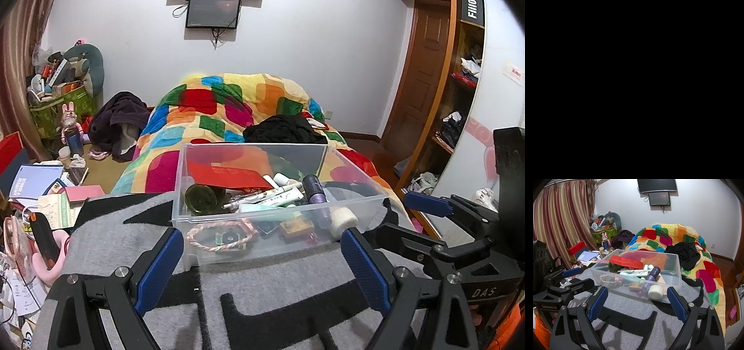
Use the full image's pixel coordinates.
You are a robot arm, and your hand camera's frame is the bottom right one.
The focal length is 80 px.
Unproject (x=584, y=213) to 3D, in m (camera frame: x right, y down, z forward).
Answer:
(-1.263, -1.285, 1.363)

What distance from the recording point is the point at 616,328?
0.466 ft

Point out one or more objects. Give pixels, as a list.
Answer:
- orange sleeve (541, 334)

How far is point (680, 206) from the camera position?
1.052 meters

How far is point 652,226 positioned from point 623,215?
1187 mm

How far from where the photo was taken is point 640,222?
5.270ft

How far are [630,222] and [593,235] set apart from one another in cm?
94.8

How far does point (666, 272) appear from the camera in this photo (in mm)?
299

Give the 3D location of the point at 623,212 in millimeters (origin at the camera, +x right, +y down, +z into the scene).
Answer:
(-310, -1252, 1556)

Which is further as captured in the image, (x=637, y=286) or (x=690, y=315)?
(x=637, y=286)

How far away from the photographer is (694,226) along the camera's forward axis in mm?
1171

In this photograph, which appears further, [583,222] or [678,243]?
[583,222]

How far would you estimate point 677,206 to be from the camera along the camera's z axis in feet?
3.564

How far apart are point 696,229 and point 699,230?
0.074 metres

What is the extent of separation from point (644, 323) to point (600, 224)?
2033 millimetres

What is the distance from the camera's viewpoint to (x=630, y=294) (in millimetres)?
226

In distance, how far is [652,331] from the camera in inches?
5.23

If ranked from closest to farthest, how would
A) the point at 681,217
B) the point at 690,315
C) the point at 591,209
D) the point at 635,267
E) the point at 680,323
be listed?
1. the point at 690,315
2. the point at 680,323
3. the point at 635,267
4. the point at 681,217
5. the point at 591,209
